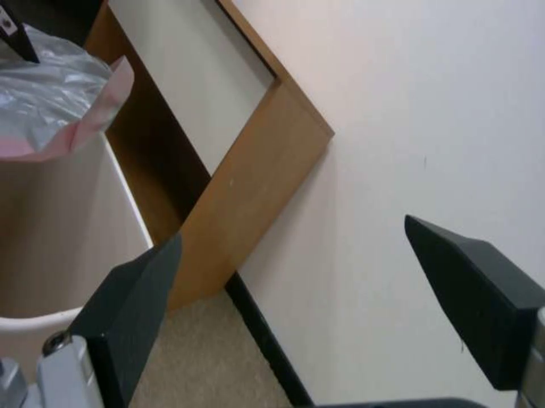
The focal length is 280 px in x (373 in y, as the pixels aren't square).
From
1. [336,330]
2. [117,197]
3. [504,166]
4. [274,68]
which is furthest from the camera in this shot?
[336,330]

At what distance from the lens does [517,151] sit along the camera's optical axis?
535 mm

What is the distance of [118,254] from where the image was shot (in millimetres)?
269

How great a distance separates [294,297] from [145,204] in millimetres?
403

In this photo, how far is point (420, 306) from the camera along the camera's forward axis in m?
0.60

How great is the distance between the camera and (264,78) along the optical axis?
0.39 m

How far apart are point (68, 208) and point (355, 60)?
617 millimetres

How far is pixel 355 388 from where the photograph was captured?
660 millimetres

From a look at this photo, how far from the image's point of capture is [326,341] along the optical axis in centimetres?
69.1

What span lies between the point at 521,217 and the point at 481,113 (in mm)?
170

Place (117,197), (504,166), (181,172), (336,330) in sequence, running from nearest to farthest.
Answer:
(117,197) < (504,166) < (336,330) < (181,172)

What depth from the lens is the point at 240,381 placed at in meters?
0.66

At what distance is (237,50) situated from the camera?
0.41 meters

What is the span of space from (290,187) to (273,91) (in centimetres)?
30.2

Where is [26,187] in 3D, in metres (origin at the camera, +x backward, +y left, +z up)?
(-0.345, 0.309, 0.017)

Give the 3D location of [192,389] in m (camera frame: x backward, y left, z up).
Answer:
(-0.561, 0.163, -0.281)

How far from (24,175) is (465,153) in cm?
74.9

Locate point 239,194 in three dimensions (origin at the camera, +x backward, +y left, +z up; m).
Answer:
(-0.503, 0.061, 0.015)

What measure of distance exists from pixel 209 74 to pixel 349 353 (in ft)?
1.84

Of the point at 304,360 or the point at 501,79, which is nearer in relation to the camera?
the point at 501,79

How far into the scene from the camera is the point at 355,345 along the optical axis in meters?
0.66

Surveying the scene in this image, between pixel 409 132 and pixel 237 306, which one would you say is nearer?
pixel 409 132
